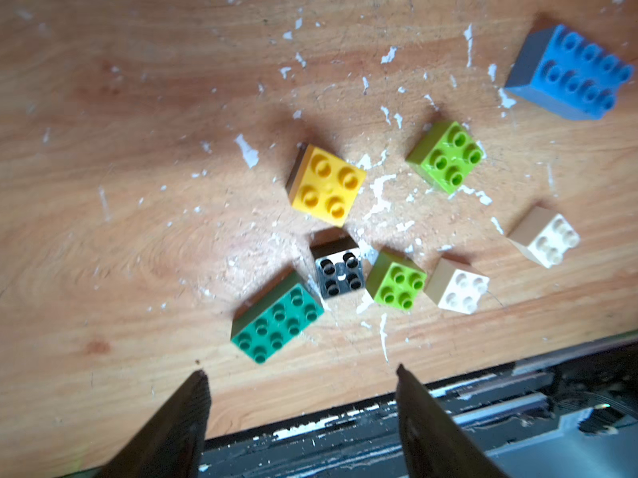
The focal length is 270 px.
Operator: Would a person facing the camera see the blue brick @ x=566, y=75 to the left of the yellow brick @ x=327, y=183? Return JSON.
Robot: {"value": "yes"}
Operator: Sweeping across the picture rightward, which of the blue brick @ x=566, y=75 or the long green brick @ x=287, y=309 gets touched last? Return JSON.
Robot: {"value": "the blue brick"}
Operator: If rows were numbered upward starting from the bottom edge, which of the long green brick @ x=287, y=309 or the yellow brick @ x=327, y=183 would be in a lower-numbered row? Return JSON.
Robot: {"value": "the long green brick"}
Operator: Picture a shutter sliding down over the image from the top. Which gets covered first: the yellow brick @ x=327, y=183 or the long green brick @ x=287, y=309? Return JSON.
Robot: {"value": "the yellow brick"}
